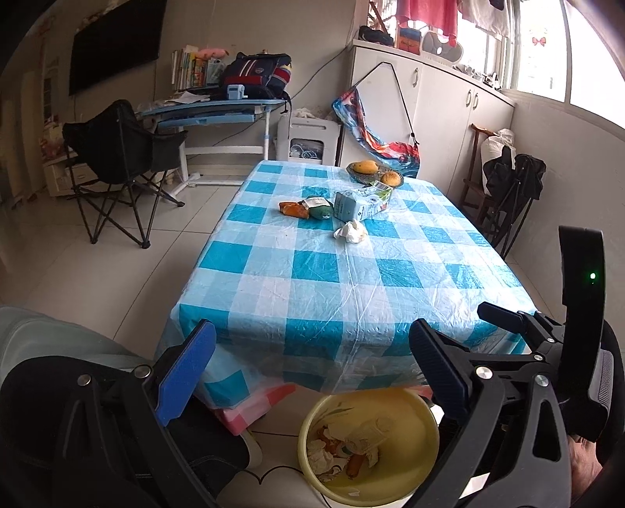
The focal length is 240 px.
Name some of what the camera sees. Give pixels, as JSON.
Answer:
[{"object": "small lit green light", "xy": [592, 275]}]

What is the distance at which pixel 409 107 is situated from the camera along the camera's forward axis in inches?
44.14

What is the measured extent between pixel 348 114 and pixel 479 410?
1368 millimetres

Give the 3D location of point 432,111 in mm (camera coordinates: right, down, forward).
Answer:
(729, -851, 1125)

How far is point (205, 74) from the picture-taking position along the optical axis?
1085 millimetres

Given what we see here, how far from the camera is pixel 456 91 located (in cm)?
101.1

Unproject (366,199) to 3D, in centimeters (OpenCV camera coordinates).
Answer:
(9.1, -8.8, 37.7)

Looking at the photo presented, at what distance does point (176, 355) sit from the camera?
0.08 m

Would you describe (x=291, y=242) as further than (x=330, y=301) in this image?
Yes

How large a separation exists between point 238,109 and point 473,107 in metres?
1.41

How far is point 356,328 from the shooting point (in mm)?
221

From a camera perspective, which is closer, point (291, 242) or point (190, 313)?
point (190, 313)

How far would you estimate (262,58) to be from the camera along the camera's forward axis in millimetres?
912

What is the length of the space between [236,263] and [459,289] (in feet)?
0.95

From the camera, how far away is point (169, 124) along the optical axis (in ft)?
3.26

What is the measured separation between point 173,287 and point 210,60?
53.42 inches

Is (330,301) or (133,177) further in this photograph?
(133,177)

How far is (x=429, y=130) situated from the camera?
120.1cm
